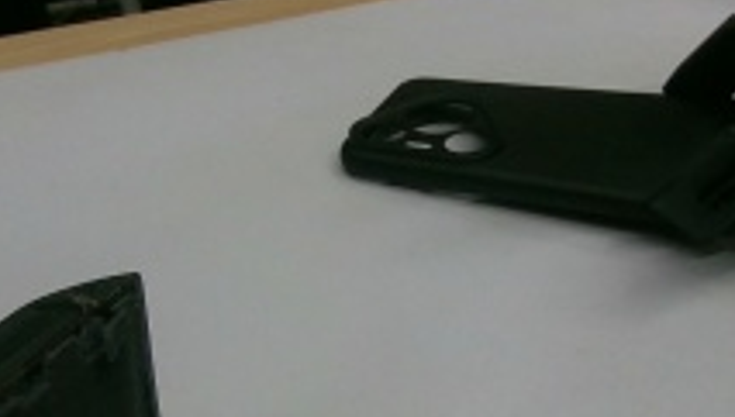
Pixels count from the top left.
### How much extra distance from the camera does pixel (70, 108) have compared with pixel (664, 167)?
about 8.4 cm

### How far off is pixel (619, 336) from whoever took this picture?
about 22.6 cm

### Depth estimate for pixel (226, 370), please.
about 22.3 cm

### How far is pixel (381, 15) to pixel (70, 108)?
about 17.6 cm

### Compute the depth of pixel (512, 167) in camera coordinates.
about 28.7 cm

